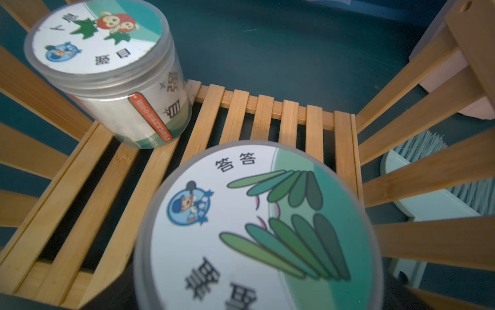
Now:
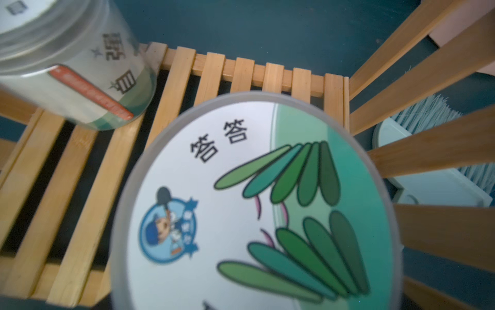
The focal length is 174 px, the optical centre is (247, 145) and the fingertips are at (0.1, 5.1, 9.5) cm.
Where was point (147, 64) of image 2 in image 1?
[188, 96]
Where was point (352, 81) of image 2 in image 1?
[358, 118]
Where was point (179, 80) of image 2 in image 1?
[210, 111]
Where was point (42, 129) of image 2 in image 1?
[90, 147]
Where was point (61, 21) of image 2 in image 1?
[150, 63]
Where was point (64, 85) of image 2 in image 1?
[134, 108]
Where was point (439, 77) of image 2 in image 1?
[428, 117]
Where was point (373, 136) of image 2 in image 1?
[380, 164]
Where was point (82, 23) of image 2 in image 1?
[160, 64]
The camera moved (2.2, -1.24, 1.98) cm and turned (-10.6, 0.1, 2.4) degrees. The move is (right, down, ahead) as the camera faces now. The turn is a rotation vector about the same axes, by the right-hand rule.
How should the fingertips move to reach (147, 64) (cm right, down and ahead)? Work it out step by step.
In image 1: (188, 96)
Lens distortion: small
With the camera's turn undone = (188, 96) rotated by (10.6, -0.1, -2.4) degrees = (181, 62)
Parallax in x = 181 - 147 = 34 px
Pixels from centre = 181 - 247 = -66 px
Depth = (focal length × move right - pixels from centre × move ahead) / parallax = (174 × 2.2 - (-66) × 1.98) / 34 = (382.8 - (-130.68)) / 34 = 513.48 / 34 = 15.1 cm
Right of the camera ≈ -8.8 cm
Down from the camera ≈ -6.6 cm
From the fingertips = (right, down, depth) - fingertips = (-8.8, -6.6, 15.1) - (0.1, 5.1, 9.5) = (-8.9, -11.7, 5.6) cm
Between the fingers? no
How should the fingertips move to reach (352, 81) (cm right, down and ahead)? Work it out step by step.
In image 1: (358, 118)
Lens distortion: small
With the camera's turn undone = (358, 118) rotated by (10.6, -0.1, -2.4) degrees = (361, 79)
Parallax in x = 361 - 352 = 9 px, too small to triangulate
Depth ≈ 17.9 cm
Right of the camera ≈ 10.8 cm
Down from the camera ≈ -6.1 cm
From the fingertips = (right, down, depth) - fingertips = (10.8, -6.1, 17.9) - (0.1, 5.1, 9.5) = (10.7, -11.2, 8.4) cm
Between the fingers? no
